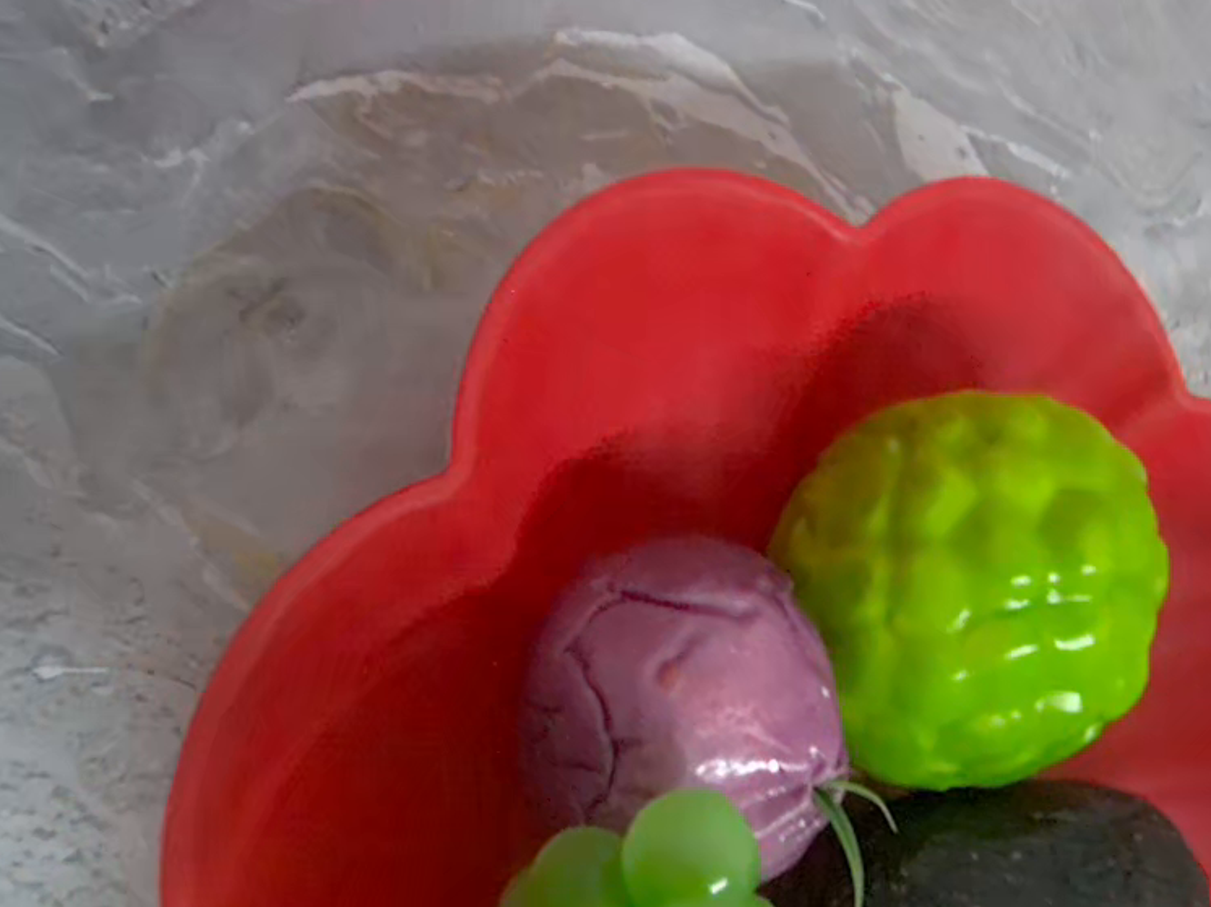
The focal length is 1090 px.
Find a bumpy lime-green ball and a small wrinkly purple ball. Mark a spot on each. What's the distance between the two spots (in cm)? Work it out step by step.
Bumpy lime-green ball: pixel (973, 555), depth ≈ 18.0 cm
Small wrinkly purple ball: pixel (680, 683), depth ≈ 16.6 cm
Difference across the image ≈ 5.1 cm
Depth difference = 18.0 - 16.6 = 1.4 cm
Straight-line distance = sqrt(difference across the image^2 + depth difference^2) = sqrt(5.1^2 + 1.4^2) = 5.3 cm
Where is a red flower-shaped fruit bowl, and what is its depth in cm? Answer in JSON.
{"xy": [703, 326], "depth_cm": 19.9}
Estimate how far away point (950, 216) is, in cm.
21.1
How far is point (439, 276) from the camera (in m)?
0.21
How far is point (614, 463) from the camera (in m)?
0.20
